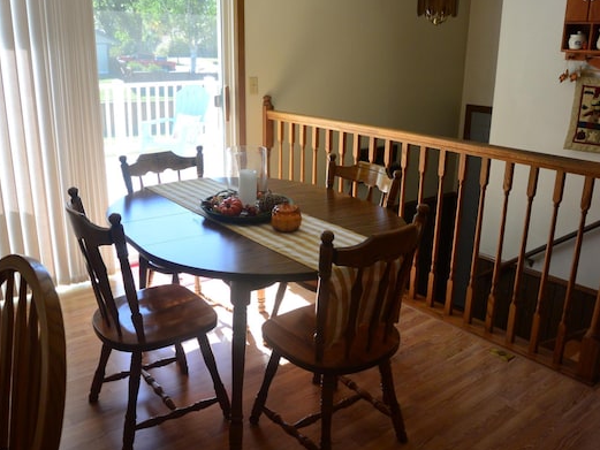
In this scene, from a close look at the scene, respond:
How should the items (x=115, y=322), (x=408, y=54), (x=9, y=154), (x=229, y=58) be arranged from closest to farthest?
(x=115, y=322) → (x=9, y=154) → (x=229, y=58) → (x=408, y=54)

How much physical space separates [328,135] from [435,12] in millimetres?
1399

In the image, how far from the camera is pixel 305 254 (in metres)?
1.93

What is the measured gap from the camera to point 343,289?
1.81 meters

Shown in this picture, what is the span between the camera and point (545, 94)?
4.45m

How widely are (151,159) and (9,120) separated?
806 millimetres

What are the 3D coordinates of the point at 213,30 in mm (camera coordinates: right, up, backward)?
(-564, 1271, -3768)

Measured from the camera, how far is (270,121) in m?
4.06

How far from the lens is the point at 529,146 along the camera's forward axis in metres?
4.59

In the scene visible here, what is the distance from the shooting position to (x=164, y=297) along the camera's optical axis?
2248 mm

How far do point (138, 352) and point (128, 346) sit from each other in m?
0.05

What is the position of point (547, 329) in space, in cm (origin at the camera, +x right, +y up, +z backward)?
(195, -83, -454)

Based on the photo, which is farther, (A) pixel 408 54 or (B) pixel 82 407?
(A) pixel 408 54

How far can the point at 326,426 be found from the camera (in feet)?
6.18

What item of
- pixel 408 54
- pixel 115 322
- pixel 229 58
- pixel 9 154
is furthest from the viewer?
pixel 408 54

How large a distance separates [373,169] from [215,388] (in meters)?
1.19

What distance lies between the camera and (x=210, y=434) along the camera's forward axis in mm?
2148

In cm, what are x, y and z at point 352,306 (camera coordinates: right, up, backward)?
(16, -24, -171)

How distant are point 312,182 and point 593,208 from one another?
212 cm

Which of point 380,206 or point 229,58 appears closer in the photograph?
point 380,206

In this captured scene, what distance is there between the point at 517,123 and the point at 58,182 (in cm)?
346

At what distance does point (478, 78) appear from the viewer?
5517 mm

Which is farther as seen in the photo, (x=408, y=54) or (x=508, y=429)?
(x=408, y=54)
